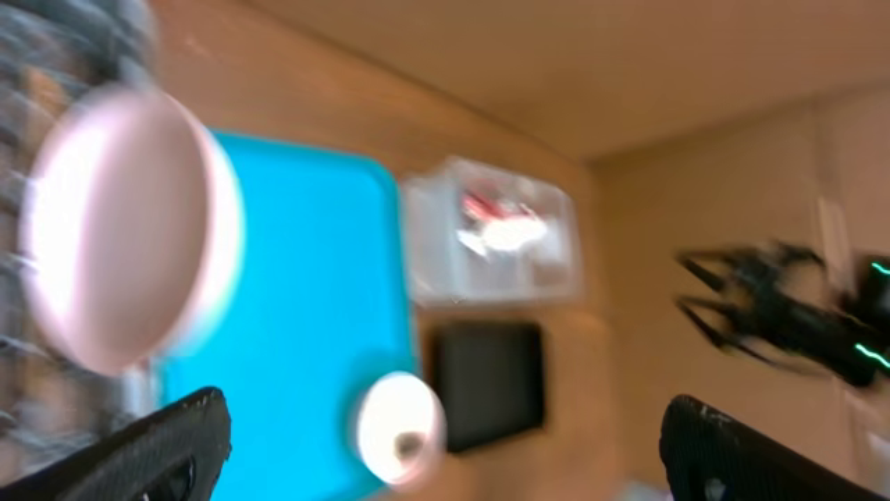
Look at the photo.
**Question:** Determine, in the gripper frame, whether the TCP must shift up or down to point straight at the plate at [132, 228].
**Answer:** Down.

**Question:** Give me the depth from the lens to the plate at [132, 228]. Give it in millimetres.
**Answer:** 306 millimetres.

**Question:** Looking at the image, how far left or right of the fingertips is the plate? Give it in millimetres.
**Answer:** Left by 214 millimetres.

